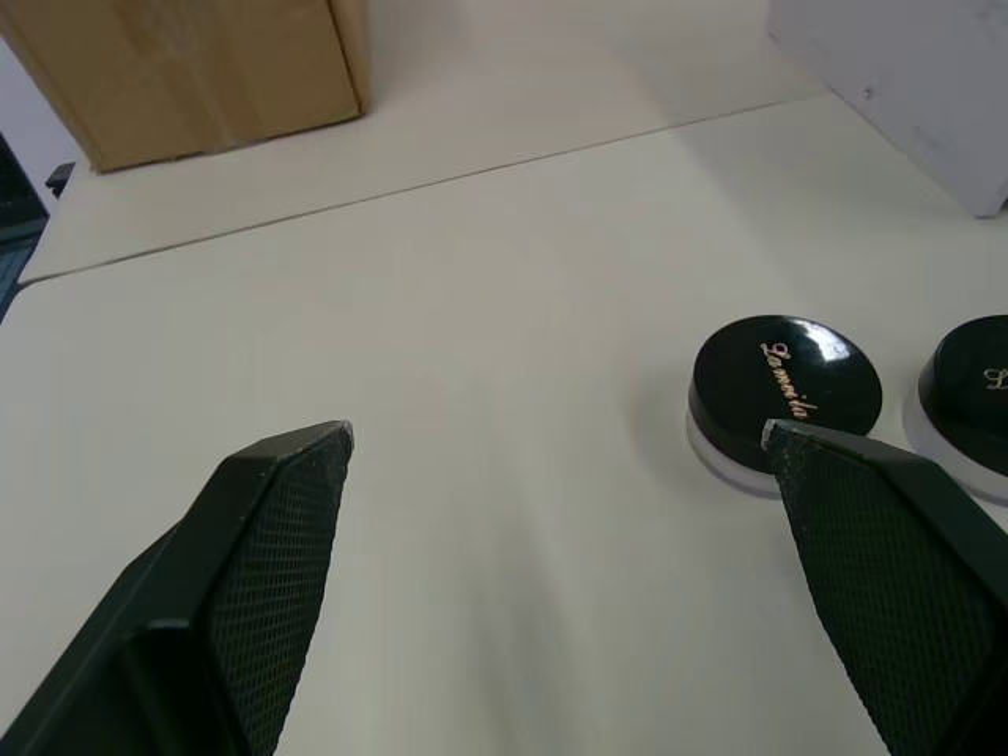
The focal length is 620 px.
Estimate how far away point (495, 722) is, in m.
0.160
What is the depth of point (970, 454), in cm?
17.1
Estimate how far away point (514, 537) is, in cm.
19.3
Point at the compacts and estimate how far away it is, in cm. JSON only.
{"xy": [783, 383], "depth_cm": 17.8}
